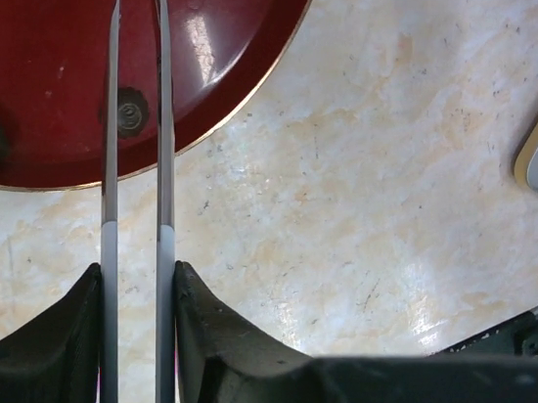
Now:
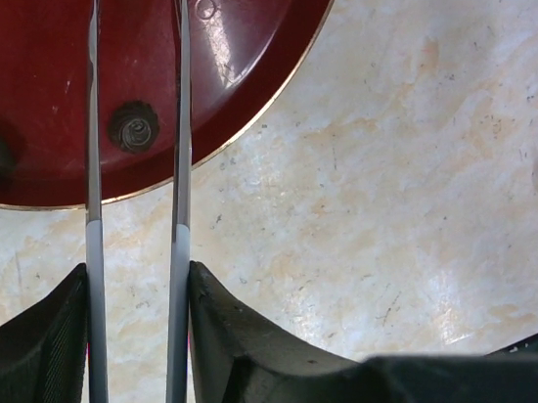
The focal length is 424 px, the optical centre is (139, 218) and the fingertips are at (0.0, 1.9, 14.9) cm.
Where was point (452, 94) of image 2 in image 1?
[425, 87]
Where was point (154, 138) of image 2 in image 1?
[144, 123]
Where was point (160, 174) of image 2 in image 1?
[149, 159]
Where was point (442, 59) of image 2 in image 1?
[415, 54]
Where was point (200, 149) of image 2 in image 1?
[188, 134]
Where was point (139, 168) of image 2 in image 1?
[129, 153]
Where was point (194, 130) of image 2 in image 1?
[178, 121]
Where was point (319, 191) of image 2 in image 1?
[302, 179]
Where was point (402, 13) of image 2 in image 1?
[378, 9]
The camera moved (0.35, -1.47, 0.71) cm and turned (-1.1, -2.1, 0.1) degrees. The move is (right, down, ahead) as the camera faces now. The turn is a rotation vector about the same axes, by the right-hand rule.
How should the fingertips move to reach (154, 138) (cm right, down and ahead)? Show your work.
Match in image 1: (144, 123)
Lens distortion: small
Corrected for the turn = (144, 123) rotated by (1.1, 2.1, -0.1) degrees = (159, 114)
Disparity in y = 114 - 138 = -24 px
Pixels from centre = 114 - 218 = -104 px
Depth = (focal length × move down - pixels from centre × move ahead) / disparity = (424 × (-1.47) - (-104) × 0.71) / (-24) = (-623.28 - (-73.84)) / (-24) = -549.44 / (-24) = 22.9 cm
Right of the camera = (x - centre x) × depth / focal length = (154 - 139) × 22.9 / 424 = 0.8 cm
Down from the camera = (y - centre y) × depth / focal length = (138 - 218) × 22.9 / 424 = -4.3 cm
From the fingertips = (right, down, depth) - fingertips = (0.8, -4.3, 22.9) - (0.0, 1.9, 14.9) = (0.8, -6.2, 8.0) cm
Between the fingers? no
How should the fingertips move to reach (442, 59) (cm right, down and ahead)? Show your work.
Match in image 1: (415, 54)
Lens distortion: small
Corrected for the turn = (415, 54) rotated by (1.1, 2.1, -0.1) degrees = (440, 40)
Disparity in y = 40 - 59 = -19 px
Pixels from centre = 40 - 218 = -178 px
Depth = (focal length × move down - pixels from centre × move ahead) / disparity = (424 × (-1.47) - (-178) × 0.71) / (-19) = (-623.28 - (-126.38)) / (-19) = -496.9 / (-19) = 26.2 cm
Right of the camera ≈ 19.0 cm
Down from the camera ≈ -10.0 cm
From the fingertips = (right, down, depth) - fingertips = (19.0, -10.0, 26.2) - (0.0, 1.9, 14.9) = (19.0, -11.9, 11.3) cm
Between the fingers? no
